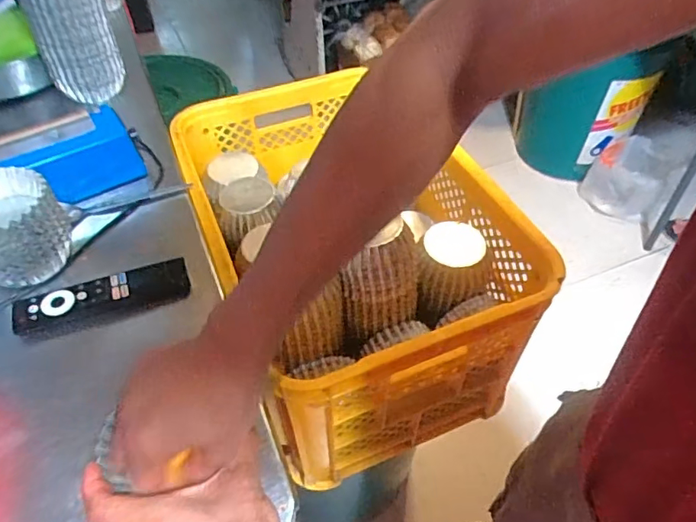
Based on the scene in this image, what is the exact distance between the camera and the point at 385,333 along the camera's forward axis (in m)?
0.625

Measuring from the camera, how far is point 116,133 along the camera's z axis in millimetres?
632

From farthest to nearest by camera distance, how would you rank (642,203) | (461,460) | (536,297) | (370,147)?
(642,203) > (461,460) > (536,297) > (370,147)

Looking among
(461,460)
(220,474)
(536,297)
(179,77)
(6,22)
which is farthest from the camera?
(179,77)

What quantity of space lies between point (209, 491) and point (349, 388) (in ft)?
0.575

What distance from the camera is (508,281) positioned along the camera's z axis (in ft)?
2.183

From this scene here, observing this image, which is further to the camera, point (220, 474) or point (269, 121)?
point (269, 121)

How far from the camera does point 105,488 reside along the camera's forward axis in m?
0.354

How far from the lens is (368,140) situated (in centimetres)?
32.3

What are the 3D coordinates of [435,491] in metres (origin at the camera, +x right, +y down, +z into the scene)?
(0.195, 0.516, 1.156)

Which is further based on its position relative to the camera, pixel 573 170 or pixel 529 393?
pixel 573 170

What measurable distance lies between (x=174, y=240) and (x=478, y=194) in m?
0.380

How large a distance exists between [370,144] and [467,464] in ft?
3.394

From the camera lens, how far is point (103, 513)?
1.117 ft

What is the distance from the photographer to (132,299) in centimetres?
52.5

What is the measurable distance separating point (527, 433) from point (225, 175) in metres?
0.878

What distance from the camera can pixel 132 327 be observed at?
1.677 ft

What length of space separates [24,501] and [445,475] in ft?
3.109

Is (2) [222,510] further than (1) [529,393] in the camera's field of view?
No

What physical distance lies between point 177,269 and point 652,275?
148.0cm

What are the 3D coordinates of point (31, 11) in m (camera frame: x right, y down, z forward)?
(-0.412, -0.325, 0.673)

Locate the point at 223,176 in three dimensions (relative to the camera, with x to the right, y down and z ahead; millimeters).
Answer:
(-190, -129, 791)

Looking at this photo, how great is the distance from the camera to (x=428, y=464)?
1.181m
